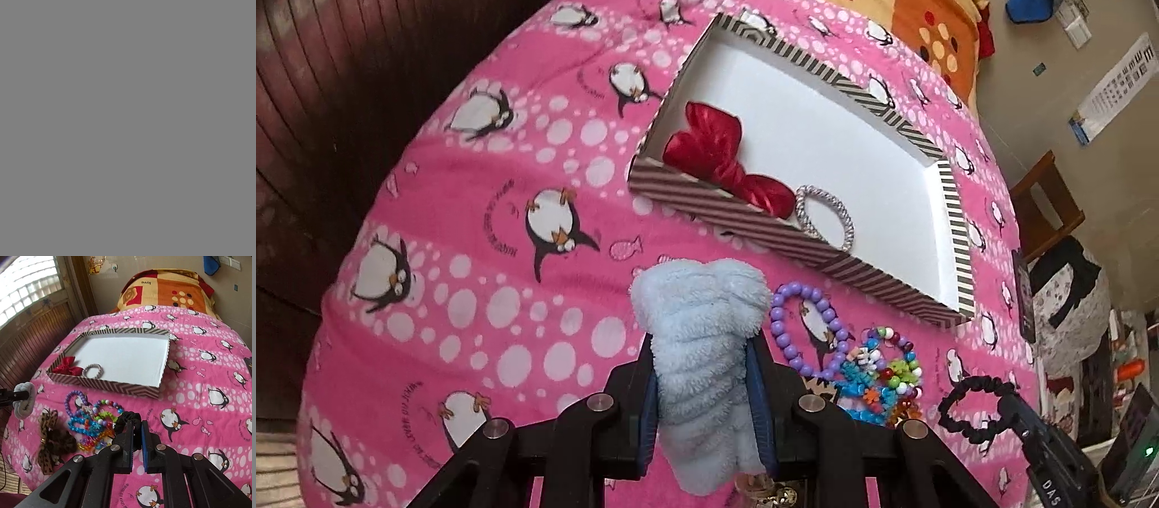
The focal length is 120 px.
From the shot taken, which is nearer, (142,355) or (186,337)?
(142,355)

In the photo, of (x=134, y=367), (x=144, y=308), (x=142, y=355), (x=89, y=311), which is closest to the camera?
(x=134, y=367)

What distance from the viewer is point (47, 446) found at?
173 millimetres

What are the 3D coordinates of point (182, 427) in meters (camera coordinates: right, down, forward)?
(0.095, 0.076, 0.174)

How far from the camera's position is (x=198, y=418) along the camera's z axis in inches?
7.02

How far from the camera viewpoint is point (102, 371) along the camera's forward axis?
0.301 meters

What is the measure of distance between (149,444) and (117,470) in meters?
0.029

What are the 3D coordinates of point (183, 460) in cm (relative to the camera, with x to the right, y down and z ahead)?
(3.5, 4.8, 5.6)

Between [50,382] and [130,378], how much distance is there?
259 millimetres

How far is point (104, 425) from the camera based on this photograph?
0.625 ft

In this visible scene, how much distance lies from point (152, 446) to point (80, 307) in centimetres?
95.1

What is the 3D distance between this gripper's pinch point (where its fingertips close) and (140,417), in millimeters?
12

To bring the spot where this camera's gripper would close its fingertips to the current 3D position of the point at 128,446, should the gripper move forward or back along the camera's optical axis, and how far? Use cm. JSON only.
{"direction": "back", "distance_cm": 5.5}

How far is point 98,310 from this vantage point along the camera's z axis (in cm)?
84.7

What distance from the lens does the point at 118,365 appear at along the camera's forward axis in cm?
30.5

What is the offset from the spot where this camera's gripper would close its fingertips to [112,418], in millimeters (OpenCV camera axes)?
(-35, 17, 81)

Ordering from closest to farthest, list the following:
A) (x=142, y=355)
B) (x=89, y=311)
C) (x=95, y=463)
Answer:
(x=95, y=463) < (x=142, y=355) < (x=89, y=311)

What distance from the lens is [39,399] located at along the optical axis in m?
0.289

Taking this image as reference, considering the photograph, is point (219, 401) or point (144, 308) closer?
point (219, 401)

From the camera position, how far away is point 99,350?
0.371 metres

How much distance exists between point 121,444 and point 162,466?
33 mm

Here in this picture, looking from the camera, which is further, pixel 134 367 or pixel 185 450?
pixel 134 367

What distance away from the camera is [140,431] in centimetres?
10.3

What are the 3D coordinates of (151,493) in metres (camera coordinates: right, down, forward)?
(0.034, 0.162, 0.114)

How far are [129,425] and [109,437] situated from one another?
0.356 ft

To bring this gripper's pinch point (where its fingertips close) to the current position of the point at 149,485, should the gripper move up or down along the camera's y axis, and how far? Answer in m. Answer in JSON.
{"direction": "down", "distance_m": 0.102}

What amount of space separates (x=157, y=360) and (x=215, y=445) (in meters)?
0.231
